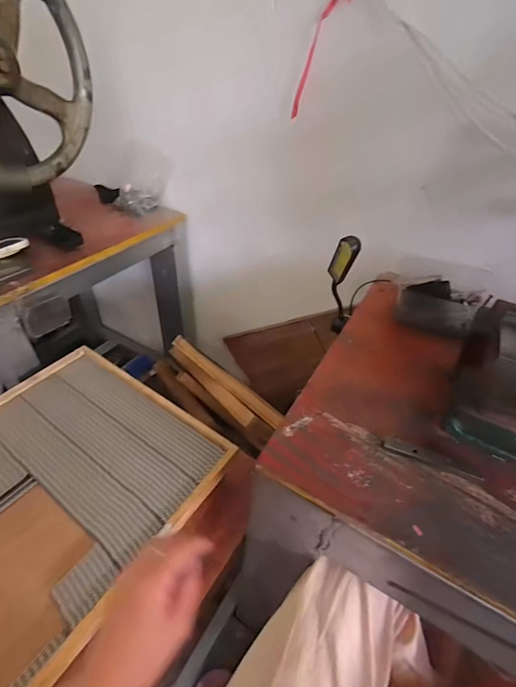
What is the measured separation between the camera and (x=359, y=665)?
1.214 feet

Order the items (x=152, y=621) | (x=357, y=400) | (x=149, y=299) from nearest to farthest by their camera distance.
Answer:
(x=152, y=621) → (x=357, y=400) → (x=149, y=299)

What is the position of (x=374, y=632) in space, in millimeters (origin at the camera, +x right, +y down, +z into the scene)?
(130, 323, 389)

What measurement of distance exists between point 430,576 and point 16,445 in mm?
582

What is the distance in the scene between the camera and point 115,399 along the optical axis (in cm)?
62.3

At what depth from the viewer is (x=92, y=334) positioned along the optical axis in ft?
4.802

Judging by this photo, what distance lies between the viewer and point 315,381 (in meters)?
0.473

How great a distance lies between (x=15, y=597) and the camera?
0.415 metres

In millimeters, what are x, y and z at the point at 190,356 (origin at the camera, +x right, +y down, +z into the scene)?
(-154, 29, 791)

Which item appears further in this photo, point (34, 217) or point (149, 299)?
point (149, 299)

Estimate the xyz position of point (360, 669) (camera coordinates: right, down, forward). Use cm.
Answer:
(10.9, 34.6, 36.9)

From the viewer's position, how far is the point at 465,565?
1.017 ft

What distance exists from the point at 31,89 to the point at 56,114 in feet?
0.173

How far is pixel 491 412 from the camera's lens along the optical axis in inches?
12.97

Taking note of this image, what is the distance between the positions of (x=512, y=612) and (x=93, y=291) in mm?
1424

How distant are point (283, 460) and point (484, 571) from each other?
0.199 m

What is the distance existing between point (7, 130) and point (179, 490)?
0.745m

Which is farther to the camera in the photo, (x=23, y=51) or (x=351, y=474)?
(x=23, y=51)

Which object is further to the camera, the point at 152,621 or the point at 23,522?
the point at 23,522

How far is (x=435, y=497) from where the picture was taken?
35.3cm

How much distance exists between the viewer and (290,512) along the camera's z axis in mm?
395

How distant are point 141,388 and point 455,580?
52.3 cm

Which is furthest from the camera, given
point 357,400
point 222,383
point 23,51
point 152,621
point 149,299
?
point 149,299
